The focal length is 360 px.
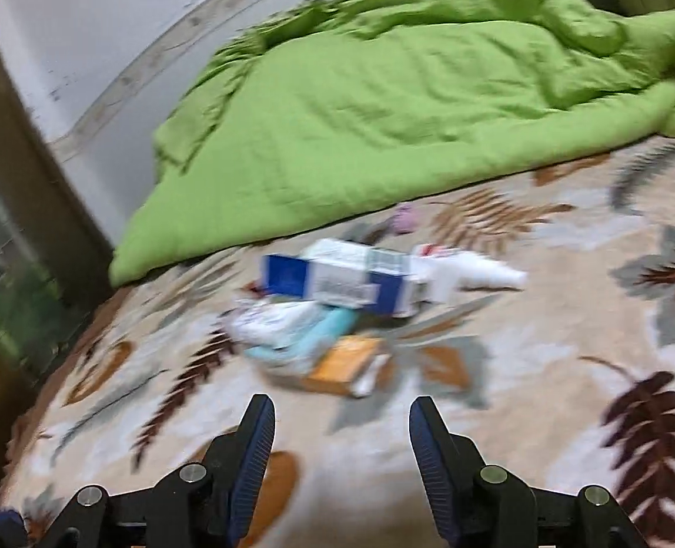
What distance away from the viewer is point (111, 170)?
3.452ft

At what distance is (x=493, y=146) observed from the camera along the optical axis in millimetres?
414

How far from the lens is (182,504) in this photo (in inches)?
2.37

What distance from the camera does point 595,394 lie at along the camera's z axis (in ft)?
0.508

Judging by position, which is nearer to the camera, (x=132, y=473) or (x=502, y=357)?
(x=502, y=357)

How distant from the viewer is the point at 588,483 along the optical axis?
4.60 inches

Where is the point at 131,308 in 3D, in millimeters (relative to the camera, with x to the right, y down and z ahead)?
(-408, 60, 631)

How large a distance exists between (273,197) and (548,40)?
20.88 inches

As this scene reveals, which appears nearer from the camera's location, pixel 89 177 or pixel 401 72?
pixel 401 72

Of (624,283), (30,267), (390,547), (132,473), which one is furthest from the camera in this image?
(30,267)

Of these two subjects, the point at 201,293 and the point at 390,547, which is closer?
the point at 390,547

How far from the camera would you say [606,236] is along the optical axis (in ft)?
0.829

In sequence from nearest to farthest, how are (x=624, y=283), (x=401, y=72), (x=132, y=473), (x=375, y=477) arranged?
(x=375, y=477), (x=624, y=283), (x=132, y=473), (x=401, y=72)

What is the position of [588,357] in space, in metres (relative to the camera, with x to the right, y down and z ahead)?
(0.153, 0.047, 0.178)

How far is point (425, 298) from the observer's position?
29.3 centimetres

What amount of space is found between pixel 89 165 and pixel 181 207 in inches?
31.23

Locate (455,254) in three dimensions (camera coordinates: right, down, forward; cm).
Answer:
(9.7, -1.7, 28.6)

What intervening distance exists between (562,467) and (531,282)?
155 millimetres

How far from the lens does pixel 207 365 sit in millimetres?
351

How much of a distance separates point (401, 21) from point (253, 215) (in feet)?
1.537

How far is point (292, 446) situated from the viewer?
0.744ft

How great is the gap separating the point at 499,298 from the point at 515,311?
0.022 meters

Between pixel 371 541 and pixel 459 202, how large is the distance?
374mm
